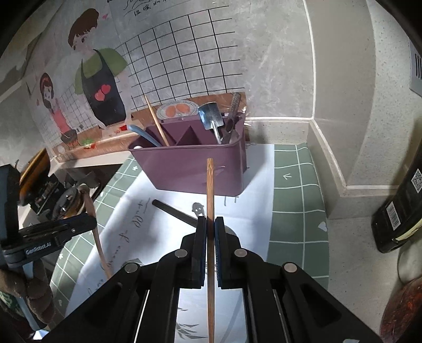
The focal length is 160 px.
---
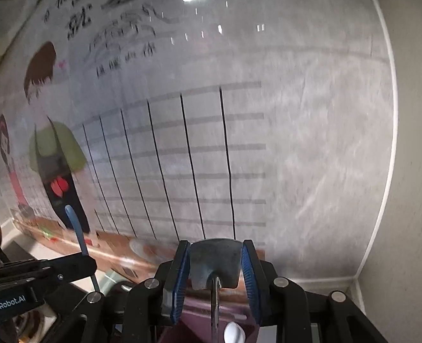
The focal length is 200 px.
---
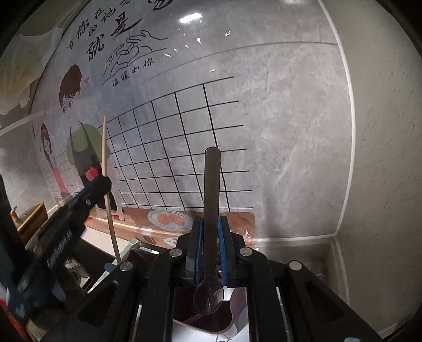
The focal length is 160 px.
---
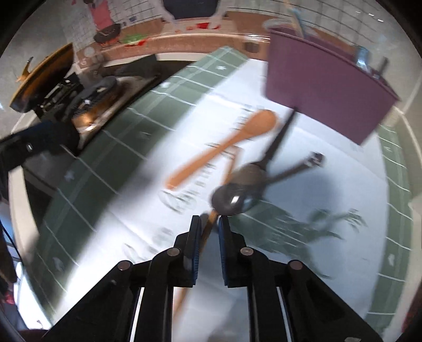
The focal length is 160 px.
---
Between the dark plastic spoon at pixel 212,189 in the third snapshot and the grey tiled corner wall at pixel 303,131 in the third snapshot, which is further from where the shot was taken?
The grey tiled corner wall

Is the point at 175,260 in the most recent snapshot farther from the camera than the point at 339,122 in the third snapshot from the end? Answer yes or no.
No

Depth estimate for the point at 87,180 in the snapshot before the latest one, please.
About 0.369 metres

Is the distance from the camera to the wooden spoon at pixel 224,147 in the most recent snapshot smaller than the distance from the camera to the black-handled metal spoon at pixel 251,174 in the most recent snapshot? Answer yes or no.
No

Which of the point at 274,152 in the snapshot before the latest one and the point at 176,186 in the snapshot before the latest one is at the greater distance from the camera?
The point at 176,186 in the snapshot before the latest one

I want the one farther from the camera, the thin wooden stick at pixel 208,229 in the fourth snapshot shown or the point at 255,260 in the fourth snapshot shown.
The thin wooden stick at pixel 208,229 in the fourth snapshot shown

